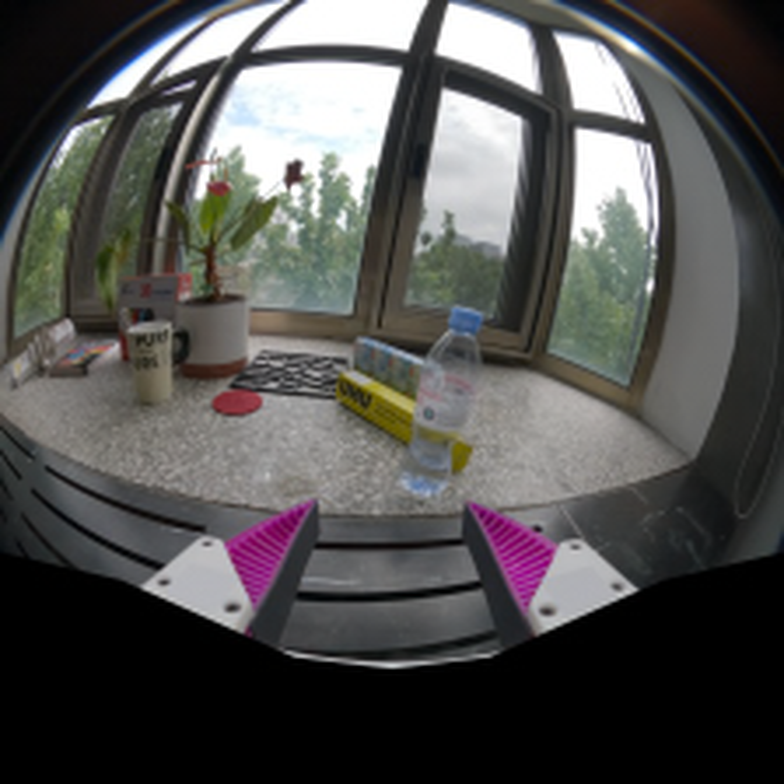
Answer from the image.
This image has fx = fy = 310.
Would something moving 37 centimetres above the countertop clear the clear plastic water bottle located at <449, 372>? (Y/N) Y
